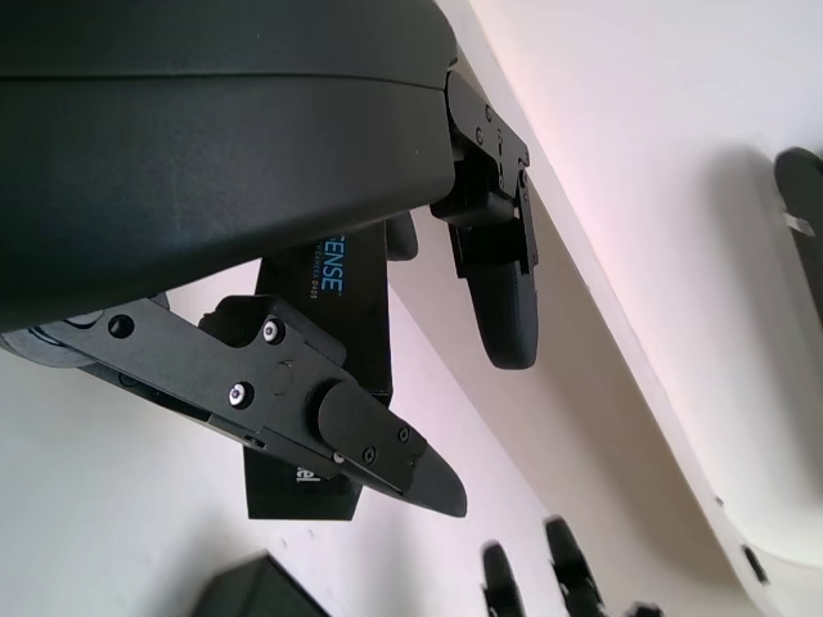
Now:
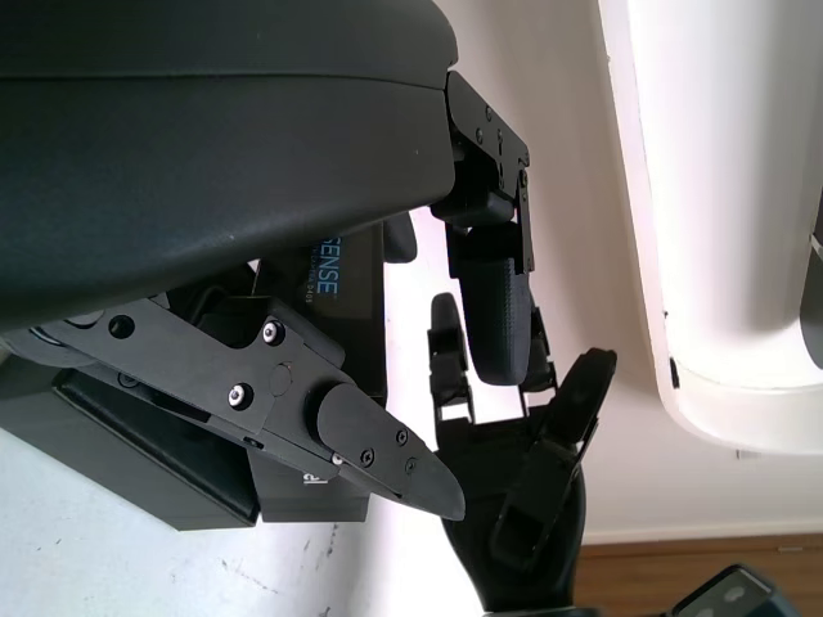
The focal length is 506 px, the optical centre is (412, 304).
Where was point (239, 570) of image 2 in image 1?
out of view
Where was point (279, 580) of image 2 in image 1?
out of view
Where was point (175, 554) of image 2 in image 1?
out of view
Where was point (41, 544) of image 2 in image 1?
out of view
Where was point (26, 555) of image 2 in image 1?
out of view
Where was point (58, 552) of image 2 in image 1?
out of view
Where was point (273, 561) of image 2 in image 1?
out of view
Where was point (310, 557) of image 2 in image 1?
out of view
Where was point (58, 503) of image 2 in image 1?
out of view
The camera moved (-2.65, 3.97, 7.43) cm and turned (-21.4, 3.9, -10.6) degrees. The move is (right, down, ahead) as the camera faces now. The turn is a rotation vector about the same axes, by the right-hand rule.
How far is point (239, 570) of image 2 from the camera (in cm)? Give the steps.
In image 1: out of view, so can't triangulate
Estimated depth ≈ 23.2 cm
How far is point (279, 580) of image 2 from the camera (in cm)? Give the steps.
In image 1: out of view, so can't triangulate
Estimated depth ≈ 25.5 cm
